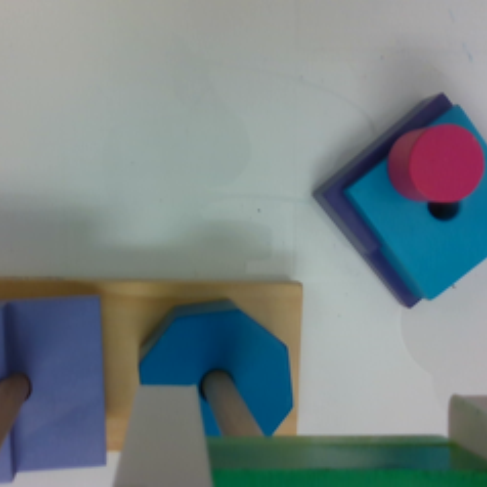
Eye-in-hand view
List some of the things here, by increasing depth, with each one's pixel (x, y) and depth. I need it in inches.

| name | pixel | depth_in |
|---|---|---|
| purple rectangular block | [56, 342] | 11.2 |
| pink cylinder | [438, 162] | 11.3 |
| blue octagonal block | [191, 342] | 11.5 |
| purple square block | [330, 195] | 12.7 |

